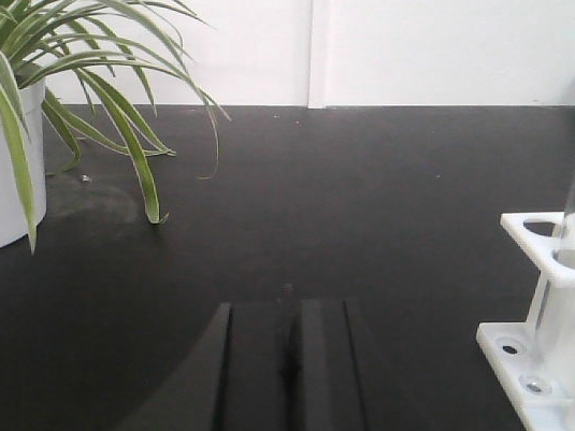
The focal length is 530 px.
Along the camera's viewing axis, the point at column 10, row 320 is 37 cm out.
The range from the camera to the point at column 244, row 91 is 82 cm.
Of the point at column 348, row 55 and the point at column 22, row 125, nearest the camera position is the point at column 22, row 125.
